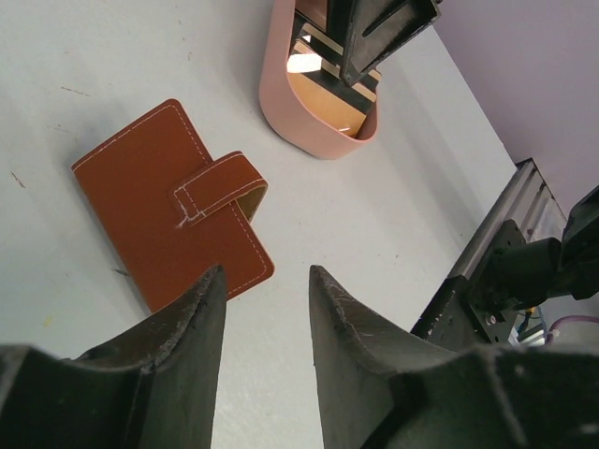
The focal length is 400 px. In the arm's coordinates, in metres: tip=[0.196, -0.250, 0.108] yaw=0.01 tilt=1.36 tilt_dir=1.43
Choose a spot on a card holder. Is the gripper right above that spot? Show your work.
Card holder: pixel (173, 198)
Going straight down, the gripper lands at: (163, 321)
Gap right in the picture ≈ -0.018 m (measured parallel to the ground, though from here the point appears right of the landing spot)
Gap up in the picture ≈ 0.051 m
Picture right, in the arm's axes = (cos(yaw), sin(yaw)) = (cos(0.01), sin(0.01)) = (1.000, 0.010)
Picture up, in the arm's axes = (-sin(yaw), cos(yaw)) = (-0.010, 1.000)
Move = gap right × picture right + gap up × picture up = -0.018 × (1.000, 0.010) + 0.051 × (-0.010, 1.000) = (-0.019, 0.051) m
Target = tip + move = (0.196, -0.250) + (-0.019, 0.051) = (0.177, -0.199) m
Length of the move = √((-0.019)² + 0.051²) = 0.054 m
Lined up (within 0.02 m)? 0.054 ≥ 0.02, so no
